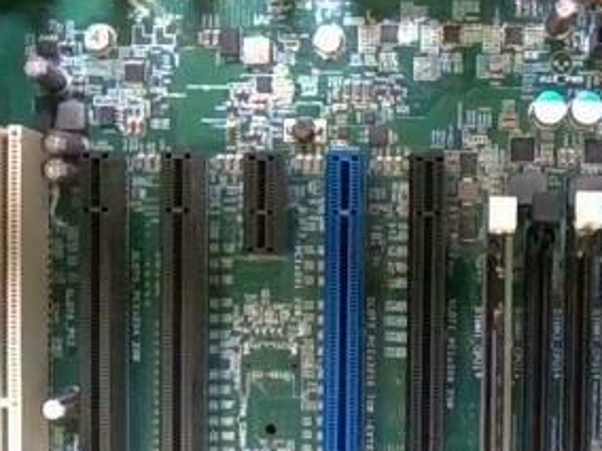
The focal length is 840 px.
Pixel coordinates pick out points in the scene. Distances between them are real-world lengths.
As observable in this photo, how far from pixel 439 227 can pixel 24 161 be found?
0.332ft

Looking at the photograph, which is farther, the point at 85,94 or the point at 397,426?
the point at 85,94

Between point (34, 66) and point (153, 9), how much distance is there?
33 millimetres

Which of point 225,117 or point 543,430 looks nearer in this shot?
point 543,430

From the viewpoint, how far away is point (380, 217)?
0.702 feet

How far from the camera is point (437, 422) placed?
0.20 metres

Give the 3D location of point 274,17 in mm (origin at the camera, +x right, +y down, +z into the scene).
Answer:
(-6, -52, 223)

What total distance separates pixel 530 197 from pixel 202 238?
0.08m

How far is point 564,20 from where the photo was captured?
0.20m

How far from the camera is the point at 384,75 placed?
21.7 centimetres

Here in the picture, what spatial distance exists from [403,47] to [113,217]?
8.4 centimetres

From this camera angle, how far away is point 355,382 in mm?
207

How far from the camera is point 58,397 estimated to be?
21.7 centimetres

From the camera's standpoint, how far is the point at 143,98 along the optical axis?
0.745ft

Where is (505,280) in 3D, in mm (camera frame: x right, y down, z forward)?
(50, 13, 199)

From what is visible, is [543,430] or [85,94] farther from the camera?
[85,94]

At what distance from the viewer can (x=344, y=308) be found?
8.19 inches

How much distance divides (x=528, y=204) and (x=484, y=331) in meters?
0.03

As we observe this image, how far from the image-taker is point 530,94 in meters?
0.21

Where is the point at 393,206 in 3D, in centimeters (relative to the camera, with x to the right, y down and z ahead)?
(2.4, -0.5, 21.4)

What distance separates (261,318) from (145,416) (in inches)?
1.54
